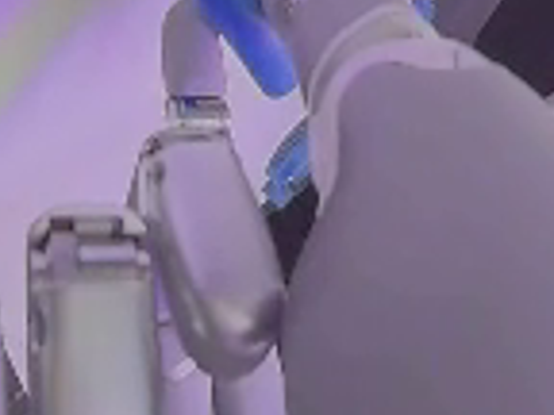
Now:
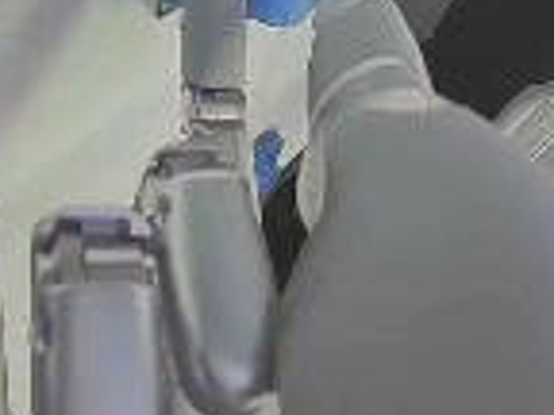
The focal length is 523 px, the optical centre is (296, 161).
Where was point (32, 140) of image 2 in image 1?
[134, 79]
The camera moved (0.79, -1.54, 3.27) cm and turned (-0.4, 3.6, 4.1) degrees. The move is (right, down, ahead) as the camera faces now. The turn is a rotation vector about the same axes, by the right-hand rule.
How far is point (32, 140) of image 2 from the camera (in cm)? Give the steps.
Match in image 1: (134, 79)
Lens distortion: too large to triangulate
Estimated depth ~ 14.8 cm
